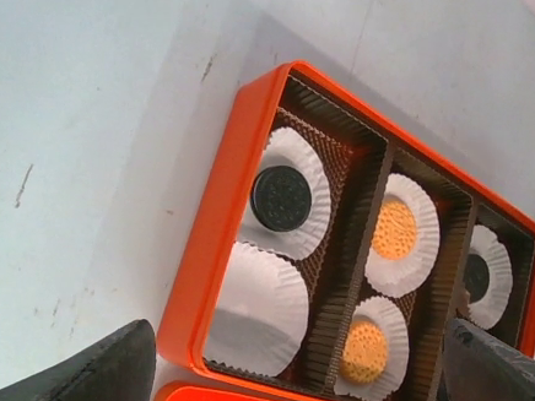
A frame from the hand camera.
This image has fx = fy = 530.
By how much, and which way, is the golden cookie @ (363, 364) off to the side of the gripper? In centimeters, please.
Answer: right: 4.9
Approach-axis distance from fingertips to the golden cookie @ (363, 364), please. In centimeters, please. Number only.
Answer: 12.1
